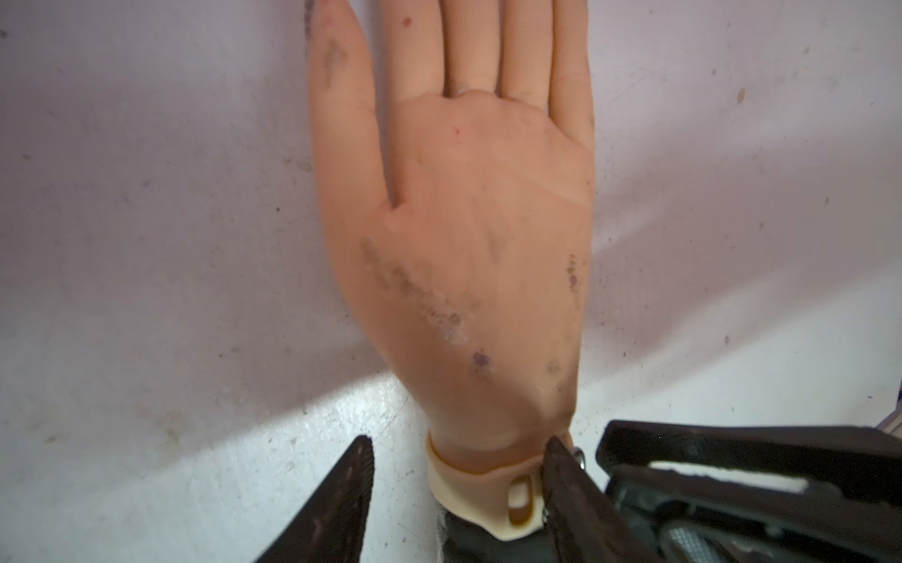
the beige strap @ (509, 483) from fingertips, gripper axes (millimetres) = right: 17, down: 5 and back: 5
